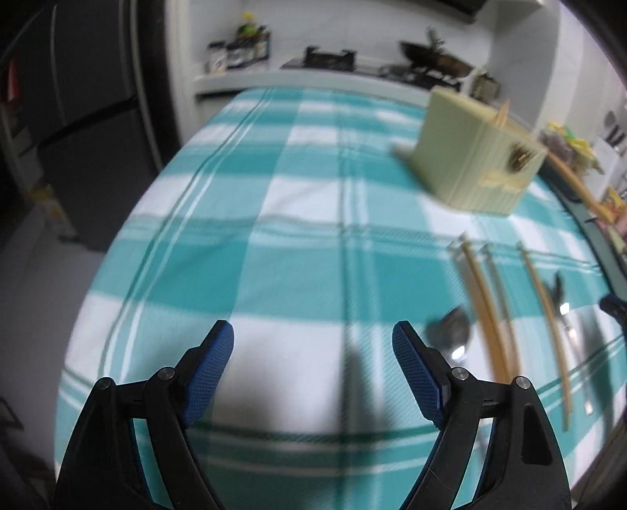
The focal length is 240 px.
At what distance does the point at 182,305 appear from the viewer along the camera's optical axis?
16.1cm

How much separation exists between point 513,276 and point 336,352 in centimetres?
22.2

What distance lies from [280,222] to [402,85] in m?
0.649

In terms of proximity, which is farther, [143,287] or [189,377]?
[143,287]

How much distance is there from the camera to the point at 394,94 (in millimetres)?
533

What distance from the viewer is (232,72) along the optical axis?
1.736 ft

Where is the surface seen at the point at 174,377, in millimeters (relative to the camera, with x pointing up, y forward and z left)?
(-41, 67, 48)

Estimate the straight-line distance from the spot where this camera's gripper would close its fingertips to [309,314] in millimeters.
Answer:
36

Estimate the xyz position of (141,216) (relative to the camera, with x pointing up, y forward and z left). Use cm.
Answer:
(4.7, 21.6, 18.8)

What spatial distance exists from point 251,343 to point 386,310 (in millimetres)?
100

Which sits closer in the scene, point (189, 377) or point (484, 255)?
point (189, 377)

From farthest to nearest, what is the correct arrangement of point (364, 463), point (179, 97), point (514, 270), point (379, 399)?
point (179, 97) → point (514, 270) → point (379, 399) → point (364, 463)

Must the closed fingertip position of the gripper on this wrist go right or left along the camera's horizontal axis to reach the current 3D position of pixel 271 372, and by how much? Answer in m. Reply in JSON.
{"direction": "left", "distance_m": 0.025}

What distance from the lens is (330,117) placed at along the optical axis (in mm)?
415

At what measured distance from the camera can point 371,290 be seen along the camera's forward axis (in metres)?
0.183

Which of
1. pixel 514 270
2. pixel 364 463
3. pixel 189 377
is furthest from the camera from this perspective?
pixel 514 270

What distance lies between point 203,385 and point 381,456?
0.115 meters

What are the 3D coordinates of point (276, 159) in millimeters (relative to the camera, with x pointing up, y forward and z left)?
(130, 294, 45)

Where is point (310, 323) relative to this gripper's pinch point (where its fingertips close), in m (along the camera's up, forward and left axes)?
(-0.009, 0.032, 0.000)

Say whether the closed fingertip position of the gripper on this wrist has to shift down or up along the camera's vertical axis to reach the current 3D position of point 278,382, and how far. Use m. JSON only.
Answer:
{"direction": "down", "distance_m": 0.041}

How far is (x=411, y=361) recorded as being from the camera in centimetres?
9.1

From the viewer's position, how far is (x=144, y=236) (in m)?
0.199

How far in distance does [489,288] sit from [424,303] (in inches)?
3.34

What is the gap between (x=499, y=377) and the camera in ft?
0.437

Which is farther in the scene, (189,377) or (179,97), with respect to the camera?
(179,97)

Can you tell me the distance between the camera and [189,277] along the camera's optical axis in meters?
0.176

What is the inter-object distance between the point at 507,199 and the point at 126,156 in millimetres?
1030
